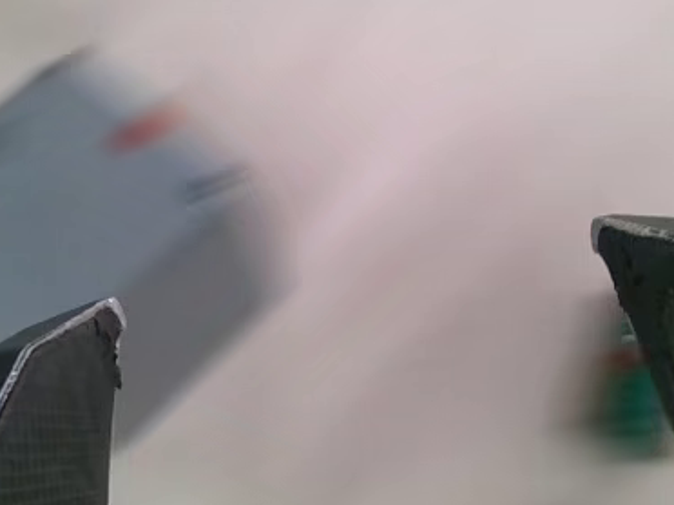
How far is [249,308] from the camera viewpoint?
0.20 meters

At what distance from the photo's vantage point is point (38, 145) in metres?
0.16

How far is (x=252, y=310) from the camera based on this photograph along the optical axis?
20.2 centimetres

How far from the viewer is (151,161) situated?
0.523 ft

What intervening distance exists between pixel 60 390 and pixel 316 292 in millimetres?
127

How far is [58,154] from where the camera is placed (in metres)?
0.16

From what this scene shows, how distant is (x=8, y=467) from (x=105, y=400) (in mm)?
29

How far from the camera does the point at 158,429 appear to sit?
0.18 metres

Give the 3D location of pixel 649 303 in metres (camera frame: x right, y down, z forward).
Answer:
(0.039, 0.006, 0.091)

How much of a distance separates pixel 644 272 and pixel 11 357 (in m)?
0.08

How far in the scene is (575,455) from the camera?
17.3 centimetres

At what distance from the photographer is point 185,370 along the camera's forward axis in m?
0.19

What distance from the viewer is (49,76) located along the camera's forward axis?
0.575 feet

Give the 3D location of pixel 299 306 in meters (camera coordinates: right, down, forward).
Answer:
(-0.011, 0.015, 0.202)

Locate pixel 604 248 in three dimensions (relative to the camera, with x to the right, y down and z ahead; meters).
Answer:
(0.039, -0.001, 0.106)
